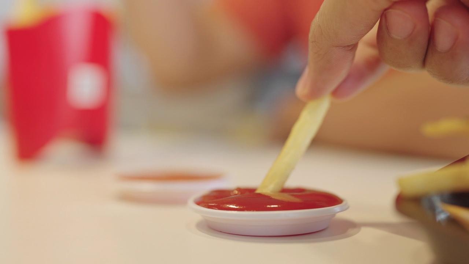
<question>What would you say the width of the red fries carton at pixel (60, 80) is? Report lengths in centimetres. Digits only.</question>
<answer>9.0</answer>
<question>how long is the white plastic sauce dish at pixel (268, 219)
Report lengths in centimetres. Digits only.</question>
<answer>6.9</answer>
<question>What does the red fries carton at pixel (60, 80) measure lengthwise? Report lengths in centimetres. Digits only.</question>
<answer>13.0</answer>
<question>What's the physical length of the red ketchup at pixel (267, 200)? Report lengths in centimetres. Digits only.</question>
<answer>6.4</answer>
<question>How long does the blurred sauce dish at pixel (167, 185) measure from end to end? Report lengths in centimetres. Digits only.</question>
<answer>6.3</answer>
